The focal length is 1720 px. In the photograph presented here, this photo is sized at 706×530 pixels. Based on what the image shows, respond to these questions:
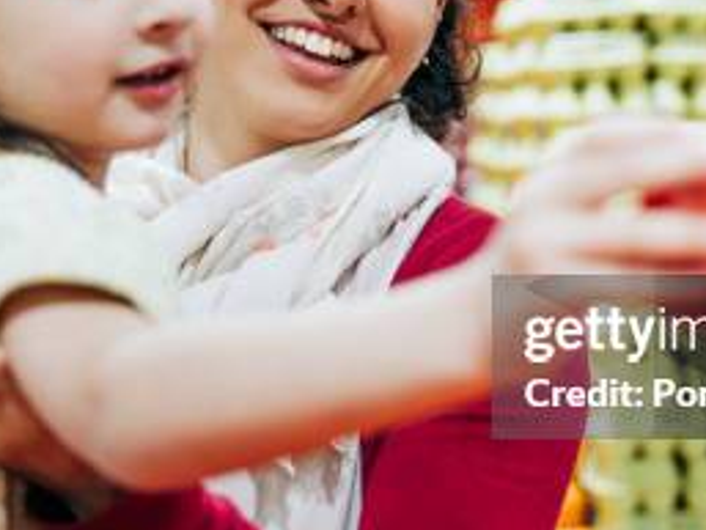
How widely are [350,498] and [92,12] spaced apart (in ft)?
2.11

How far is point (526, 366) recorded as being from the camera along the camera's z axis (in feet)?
2.94

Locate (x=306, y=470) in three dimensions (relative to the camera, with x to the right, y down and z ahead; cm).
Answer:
(-4, 18, 156)

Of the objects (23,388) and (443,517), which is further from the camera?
(443,517)

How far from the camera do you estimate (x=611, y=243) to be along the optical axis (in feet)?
2.56

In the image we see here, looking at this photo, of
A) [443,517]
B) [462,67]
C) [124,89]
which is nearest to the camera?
[124,89]

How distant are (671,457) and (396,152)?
2492 mm

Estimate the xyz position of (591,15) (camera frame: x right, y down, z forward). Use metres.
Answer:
(0.58, -0.60, 4.13)

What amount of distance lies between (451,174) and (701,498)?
8.00ft

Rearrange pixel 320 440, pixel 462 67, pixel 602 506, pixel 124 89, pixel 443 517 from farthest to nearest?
pixel 602 506
pixel 462 67
pixel 443 517
pixel 124 89
pixel 320 440

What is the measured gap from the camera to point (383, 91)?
1.70m

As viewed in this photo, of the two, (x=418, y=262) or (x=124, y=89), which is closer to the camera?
(x=124, y=89)

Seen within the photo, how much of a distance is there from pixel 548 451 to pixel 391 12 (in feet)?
1.44

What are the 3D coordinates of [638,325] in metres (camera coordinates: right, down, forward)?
(0.17, 0.04, 1.01)

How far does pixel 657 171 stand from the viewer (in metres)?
0.80

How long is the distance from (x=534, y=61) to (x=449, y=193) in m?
2.60

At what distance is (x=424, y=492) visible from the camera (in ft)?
4.66

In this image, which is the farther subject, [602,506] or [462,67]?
[602,506]

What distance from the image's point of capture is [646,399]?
1.27 metres

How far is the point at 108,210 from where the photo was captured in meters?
1.01

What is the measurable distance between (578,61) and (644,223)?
335 cm

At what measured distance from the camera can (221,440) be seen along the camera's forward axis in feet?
2.87

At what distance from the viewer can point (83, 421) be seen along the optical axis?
3.00 ft
